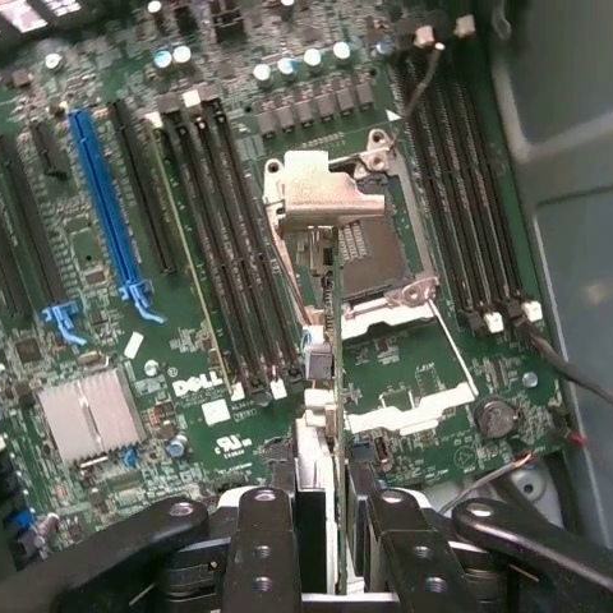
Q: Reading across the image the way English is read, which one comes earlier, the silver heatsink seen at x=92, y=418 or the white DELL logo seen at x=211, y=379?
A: The silver heatsink.
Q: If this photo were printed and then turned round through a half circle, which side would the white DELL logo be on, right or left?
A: Right.
